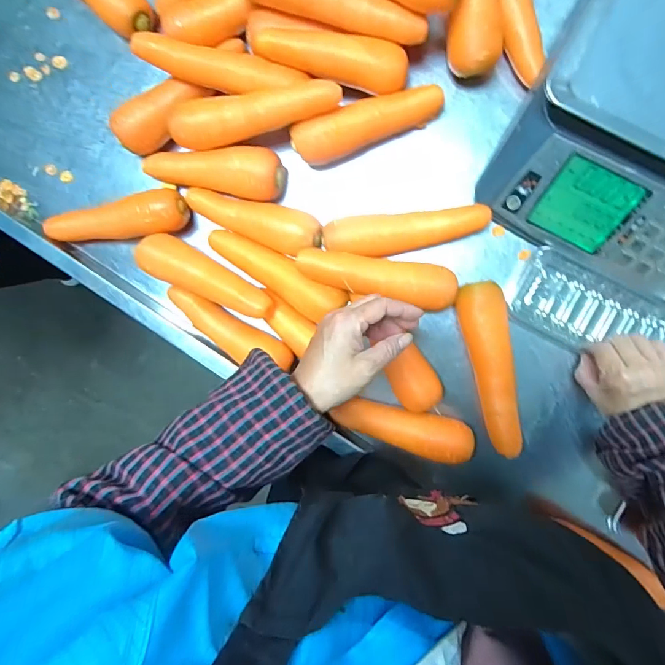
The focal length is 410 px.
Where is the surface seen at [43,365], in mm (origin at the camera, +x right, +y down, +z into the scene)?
(-1110, 120, 1679)

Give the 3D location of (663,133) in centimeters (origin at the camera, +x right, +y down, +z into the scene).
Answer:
(32.6, -19.6, 37.5)

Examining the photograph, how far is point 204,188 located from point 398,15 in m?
0.293

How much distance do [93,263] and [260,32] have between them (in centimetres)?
36.3

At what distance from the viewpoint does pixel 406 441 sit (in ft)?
1.637

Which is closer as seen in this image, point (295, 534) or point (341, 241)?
point (295, 534)

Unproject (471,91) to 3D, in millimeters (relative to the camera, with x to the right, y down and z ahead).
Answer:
(177, -306, 493)

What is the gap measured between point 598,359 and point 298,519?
36.3 cm

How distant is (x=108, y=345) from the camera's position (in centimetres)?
161.9

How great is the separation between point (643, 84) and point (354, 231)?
32.2cm

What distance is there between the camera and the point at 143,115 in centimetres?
49.9

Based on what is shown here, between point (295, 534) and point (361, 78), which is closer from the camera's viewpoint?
point (295, 534)

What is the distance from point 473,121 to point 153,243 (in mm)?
433

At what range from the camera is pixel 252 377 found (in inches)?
13.98

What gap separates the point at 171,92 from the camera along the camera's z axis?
49.7 centimetres

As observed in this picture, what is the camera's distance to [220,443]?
333 millimetres

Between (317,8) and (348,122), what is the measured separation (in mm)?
120

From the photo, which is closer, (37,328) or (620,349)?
(620,349)

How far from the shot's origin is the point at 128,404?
1724mm

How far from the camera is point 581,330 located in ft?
1.633

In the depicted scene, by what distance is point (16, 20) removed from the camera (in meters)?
0.562

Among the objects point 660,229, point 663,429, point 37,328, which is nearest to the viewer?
point 663,429

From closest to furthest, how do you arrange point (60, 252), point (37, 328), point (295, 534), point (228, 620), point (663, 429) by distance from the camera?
point (228, 620) < point (295, 534) < point (663, 429) < point (60, 252) < point (37, 328)
